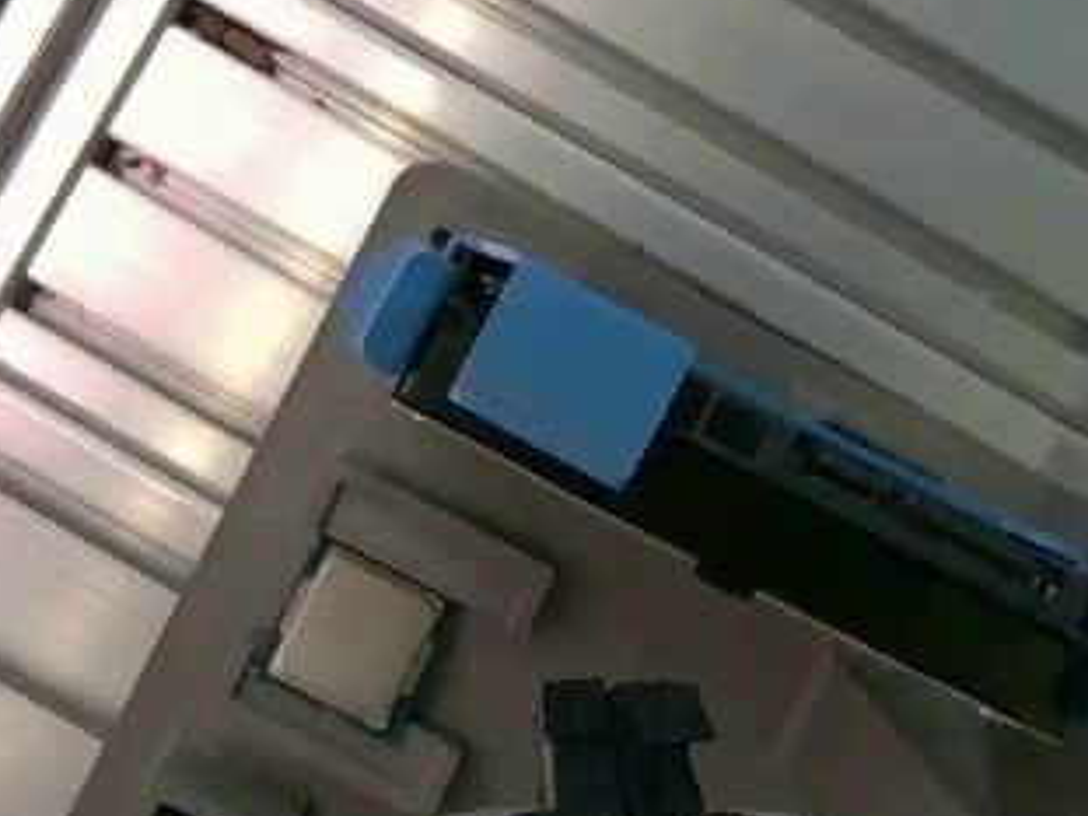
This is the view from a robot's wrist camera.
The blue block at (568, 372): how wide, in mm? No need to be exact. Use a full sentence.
The width of the blue block at (568, 372) is 26mm.

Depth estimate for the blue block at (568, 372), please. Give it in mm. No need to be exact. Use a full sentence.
The camera's distance to the blue block at (568, 372) comes out to 180mm.

